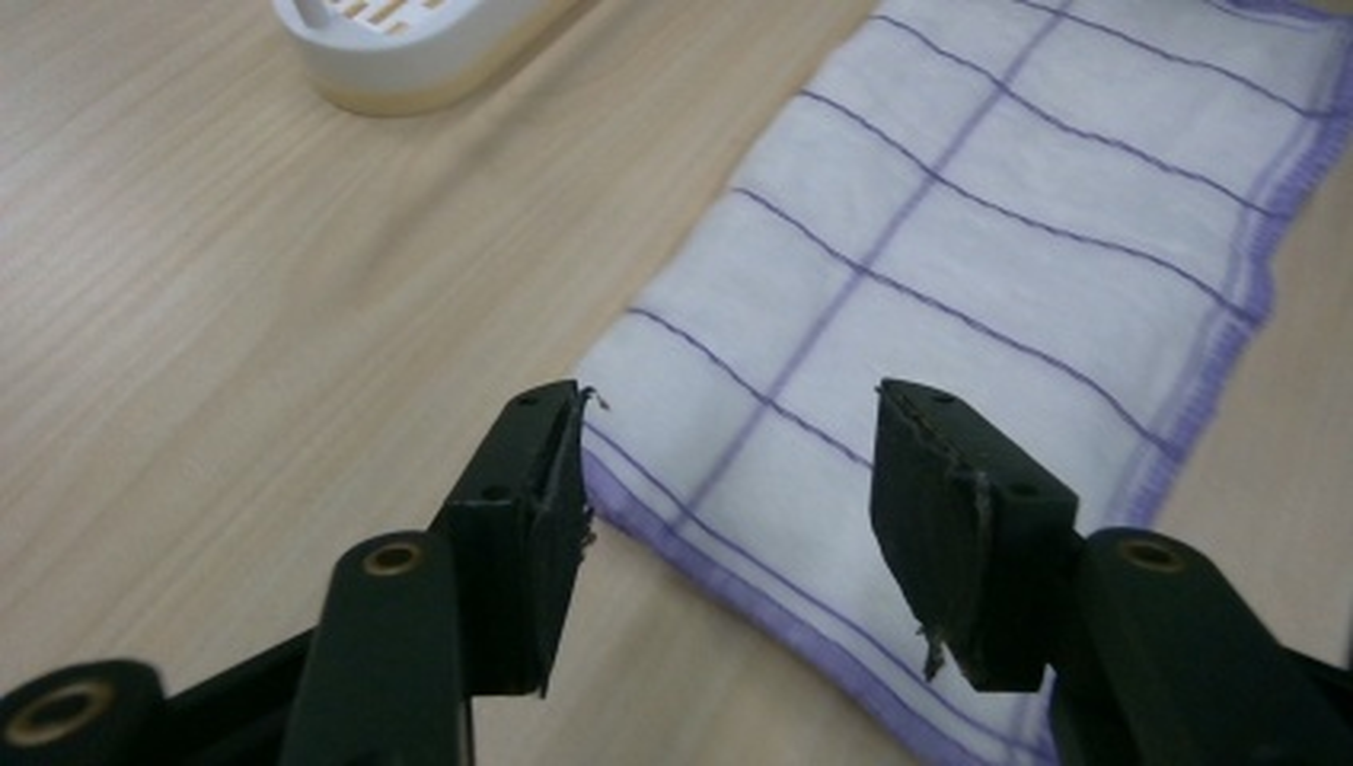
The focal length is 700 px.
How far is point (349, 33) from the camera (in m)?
0.198
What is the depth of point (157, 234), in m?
0.195
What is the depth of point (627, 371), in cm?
17.8
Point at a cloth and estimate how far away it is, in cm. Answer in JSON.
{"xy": [997, 221], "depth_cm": 20.4}
